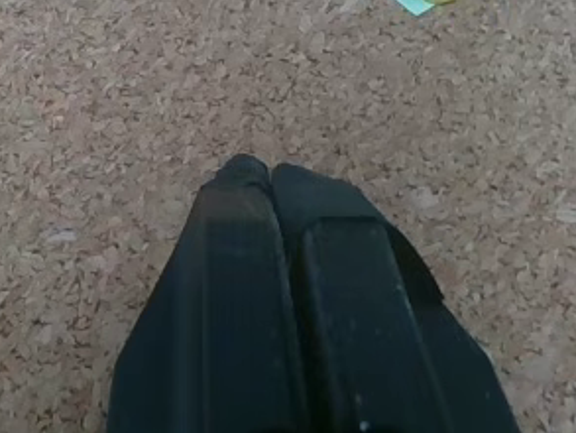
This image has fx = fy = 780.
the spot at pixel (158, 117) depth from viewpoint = 11.3 cm
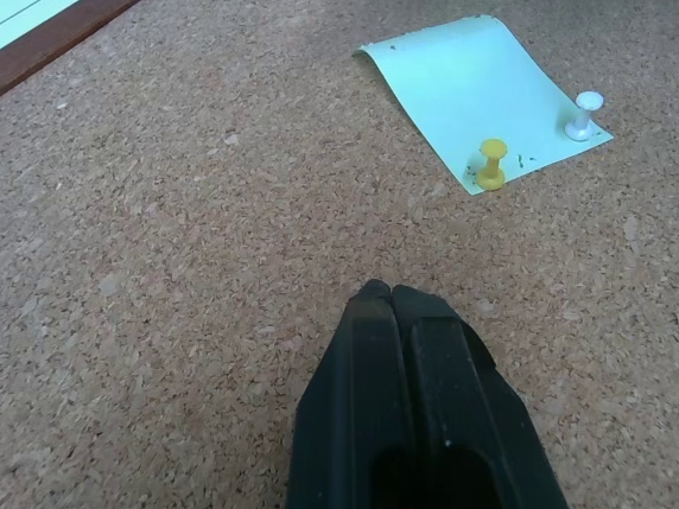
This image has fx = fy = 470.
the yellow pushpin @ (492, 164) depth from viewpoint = 12.1 cm
